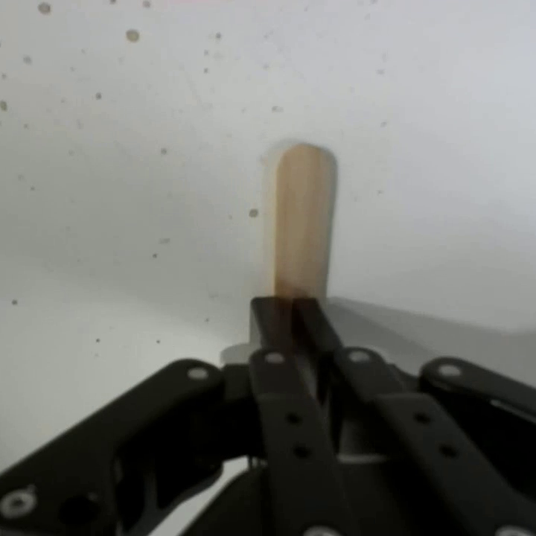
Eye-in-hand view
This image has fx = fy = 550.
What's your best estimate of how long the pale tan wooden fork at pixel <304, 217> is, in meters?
~0.046 m.
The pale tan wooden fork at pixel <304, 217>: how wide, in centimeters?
~1.7 cm.
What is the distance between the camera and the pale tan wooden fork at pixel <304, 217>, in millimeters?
~157 mm.
